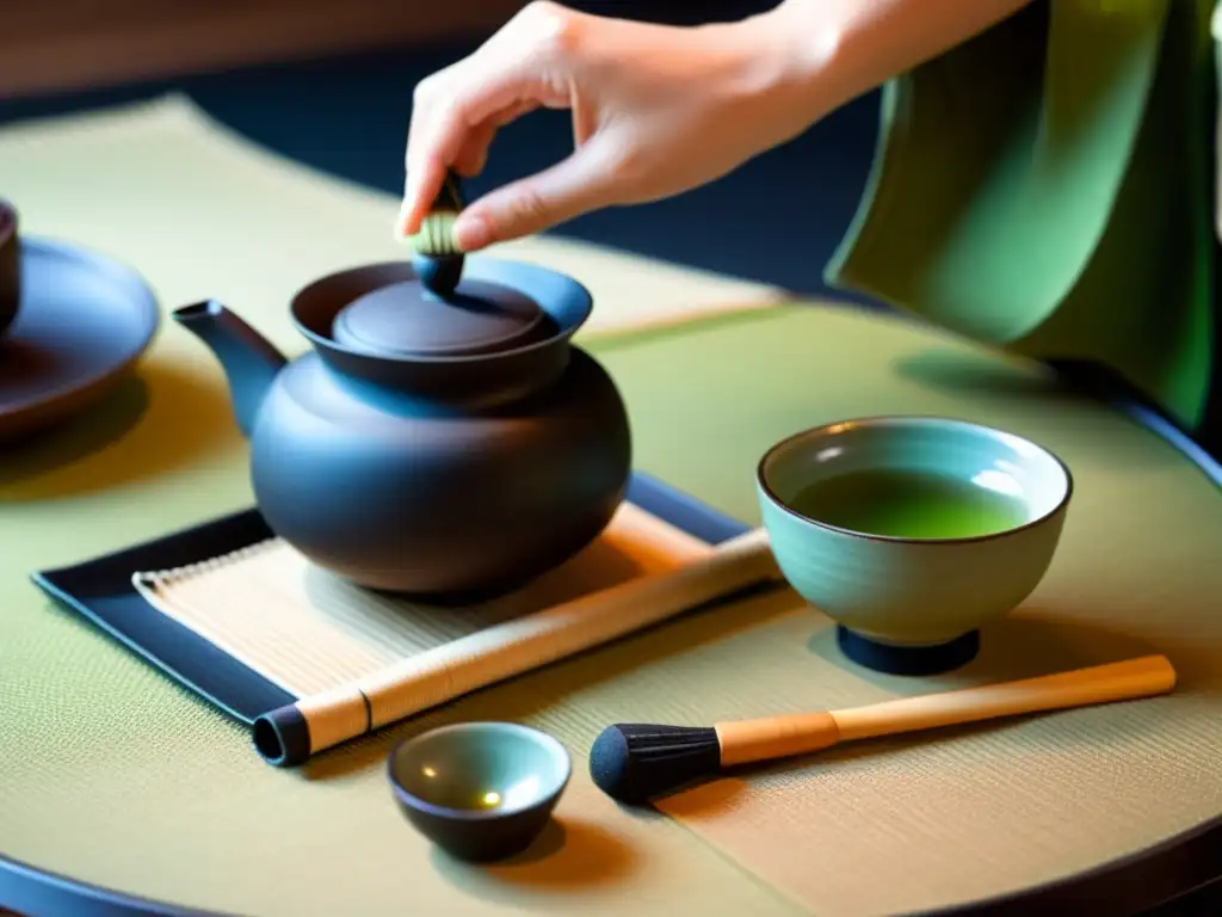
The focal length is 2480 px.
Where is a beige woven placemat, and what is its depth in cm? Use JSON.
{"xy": [377, 625], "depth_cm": 100.4}
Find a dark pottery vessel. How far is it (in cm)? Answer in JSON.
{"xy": [430, 426], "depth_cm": 96.4}
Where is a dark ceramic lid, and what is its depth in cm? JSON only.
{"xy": [439, 319], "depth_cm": 97.7}
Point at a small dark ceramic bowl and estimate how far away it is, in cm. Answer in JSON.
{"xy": [480, 786], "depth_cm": 86.9}
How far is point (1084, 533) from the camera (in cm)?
108.3
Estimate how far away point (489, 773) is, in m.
0.872
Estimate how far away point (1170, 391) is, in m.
1.235
